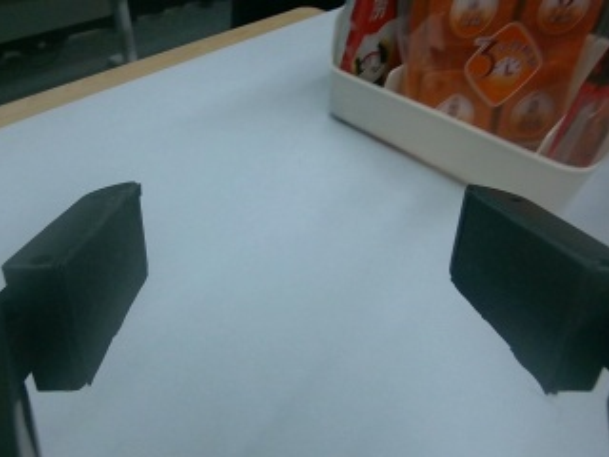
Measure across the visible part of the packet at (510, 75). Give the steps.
Physical size ≈ 13.3 cm
Edges: (406, 75), (571, 75)
Size in the image = 571 − 406 = 165 px
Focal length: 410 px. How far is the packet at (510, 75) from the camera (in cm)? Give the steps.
Distance = focal length × physical size ÷ size in the image = 410 × 13.3 ÷ 165 = 33.0 cm
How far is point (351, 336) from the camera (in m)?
0.231
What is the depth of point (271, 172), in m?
0.333
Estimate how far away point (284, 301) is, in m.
0.245
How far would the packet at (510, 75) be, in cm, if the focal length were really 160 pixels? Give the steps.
Distance = focal length × physical size ÷ size in the image = 160 × 13.3 ÷ 165 = 12.9 cm
